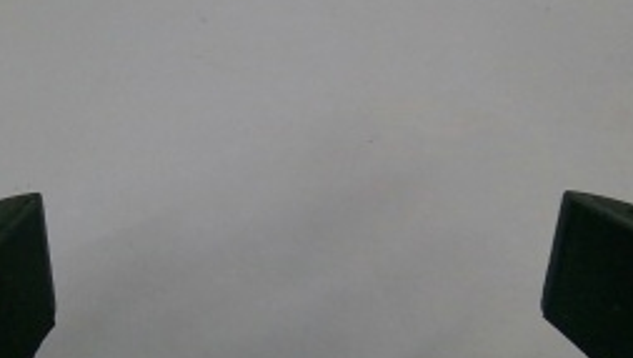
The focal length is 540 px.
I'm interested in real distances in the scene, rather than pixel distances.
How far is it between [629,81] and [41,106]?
0.208 m

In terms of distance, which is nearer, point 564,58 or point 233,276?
point 233,276

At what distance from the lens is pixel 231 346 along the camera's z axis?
12.7 centimetres

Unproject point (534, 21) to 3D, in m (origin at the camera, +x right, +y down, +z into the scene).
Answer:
(0.086, -0.063, 0.229)

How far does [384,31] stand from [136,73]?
3.67 inches

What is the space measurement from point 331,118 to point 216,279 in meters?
0.068

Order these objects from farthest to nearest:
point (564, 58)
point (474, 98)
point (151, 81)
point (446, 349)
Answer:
point (564, 58) > point (474, 98) > point (151, 81) > point (446, 349)

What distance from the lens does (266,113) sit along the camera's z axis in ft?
0.573

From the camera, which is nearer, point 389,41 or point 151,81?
point 151,81

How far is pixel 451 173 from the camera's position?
6.80 inches

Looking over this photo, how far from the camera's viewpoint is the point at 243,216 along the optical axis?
0.493 feet

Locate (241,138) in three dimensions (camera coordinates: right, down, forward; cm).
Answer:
(-2.3, -1.2, 16.7)

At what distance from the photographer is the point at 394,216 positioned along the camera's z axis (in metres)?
0.159

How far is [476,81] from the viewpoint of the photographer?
0.201 meters

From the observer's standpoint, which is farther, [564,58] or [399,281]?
[564,58]

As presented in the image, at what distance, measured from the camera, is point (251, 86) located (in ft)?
0.594

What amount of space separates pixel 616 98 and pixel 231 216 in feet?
0.489

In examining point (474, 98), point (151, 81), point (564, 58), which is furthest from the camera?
point (564, 58)

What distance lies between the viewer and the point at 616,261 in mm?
84

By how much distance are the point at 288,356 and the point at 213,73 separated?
3.87 inches

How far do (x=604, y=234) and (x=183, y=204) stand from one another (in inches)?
4.02

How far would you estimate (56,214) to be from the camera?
0.140m

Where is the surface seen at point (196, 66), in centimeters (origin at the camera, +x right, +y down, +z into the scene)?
(-4.1, -3.8, 18.2)
